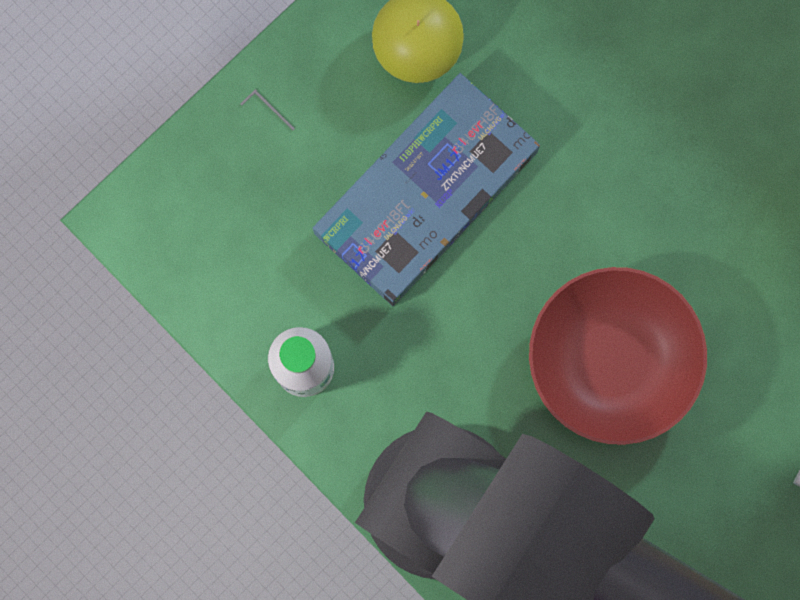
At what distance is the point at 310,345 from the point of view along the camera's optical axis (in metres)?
1.470

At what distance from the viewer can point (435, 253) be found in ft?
5.120

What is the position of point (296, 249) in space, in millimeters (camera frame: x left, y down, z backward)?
(93, -45, -1597)

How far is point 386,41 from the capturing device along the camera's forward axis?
1557 mm

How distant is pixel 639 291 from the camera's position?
156.8cm

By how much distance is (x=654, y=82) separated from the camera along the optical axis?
5.309 ft

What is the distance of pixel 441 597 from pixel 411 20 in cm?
50.5

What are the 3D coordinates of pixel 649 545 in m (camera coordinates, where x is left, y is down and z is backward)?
(-0.162, 0.159, -1.149)

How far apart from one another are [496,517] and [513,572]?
0.039 metres

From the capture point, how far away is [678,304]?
1.553 metres

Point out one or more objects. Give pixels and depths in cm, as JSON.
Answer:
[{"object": "box", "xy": [426, 189], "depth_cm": 156.8}, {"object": "bottle", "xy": [301, 362], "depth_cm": 146.8}]

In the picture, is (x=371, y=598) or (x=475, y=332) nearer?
(x=475, y=332)

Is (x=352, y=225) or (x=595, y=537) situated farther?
(x=352, y=225)

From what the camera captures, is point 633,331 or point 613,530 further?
point 633,331

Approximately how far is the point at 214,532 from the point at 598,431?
910 millimetres

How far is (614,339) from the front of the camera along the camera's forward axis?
1582mm

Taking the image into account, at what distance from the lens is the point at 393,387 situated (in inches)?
62.23

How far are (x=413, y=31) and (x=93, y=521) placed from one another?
3.386ft
